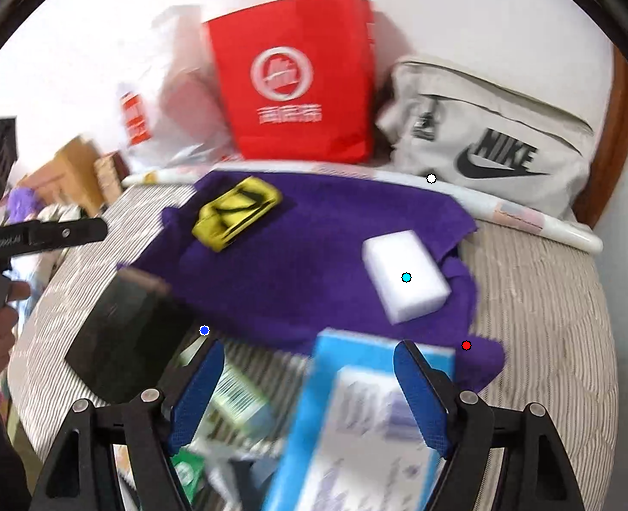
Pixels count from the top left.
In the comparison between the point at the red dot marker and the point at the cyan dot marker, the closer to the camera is the point at the red dot marker.
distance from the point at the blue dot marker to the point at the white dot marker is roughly 33 cm
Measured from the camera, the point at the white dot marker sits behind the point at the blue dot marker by 9 cm.
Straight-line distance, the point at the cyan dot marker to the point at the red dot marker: 8 cm.
